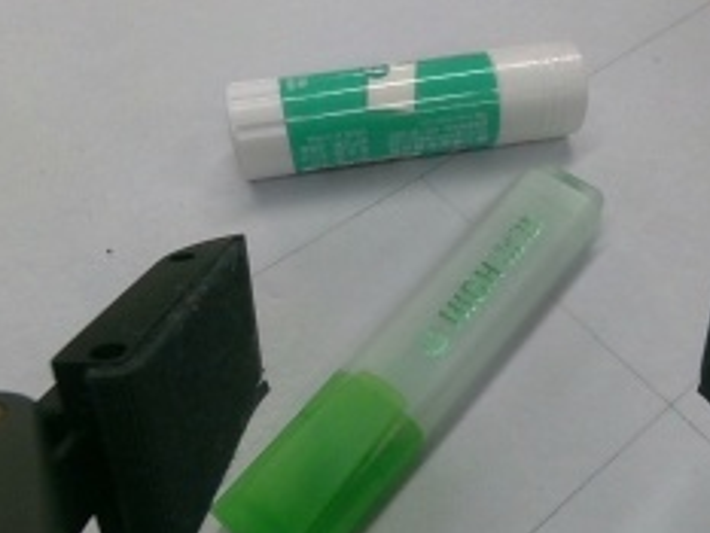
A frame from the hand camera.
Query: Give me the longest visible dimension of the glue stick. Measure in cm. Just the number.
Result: 9.5
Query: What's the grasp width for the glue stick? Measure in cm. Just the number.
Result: 2.3
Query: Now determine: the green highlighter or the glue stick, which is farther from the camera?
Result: glue stick
